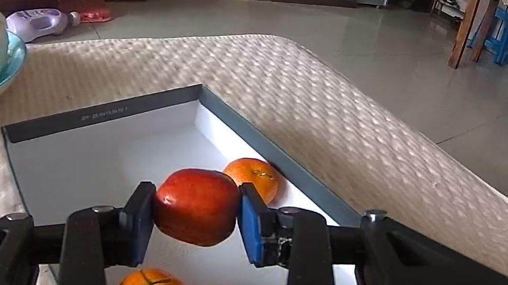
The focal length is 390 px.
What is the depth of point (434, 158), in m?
0.37
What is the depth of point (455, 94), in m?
1.93
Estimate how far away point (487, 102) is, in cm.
192.4
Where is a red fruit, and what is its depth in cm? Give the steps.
Pixel: (196, 203)
Opposite edges: (155, 197), (237, 214)
Span in the image = sqrt((237 - 155)**2 + (214 - 197)**2) = 84 px
Actual span ~ 2.9 cm
Distance from the camera = focal length * actual span / span in the image = 390 * 2.9 / 84 = 13.5 cm
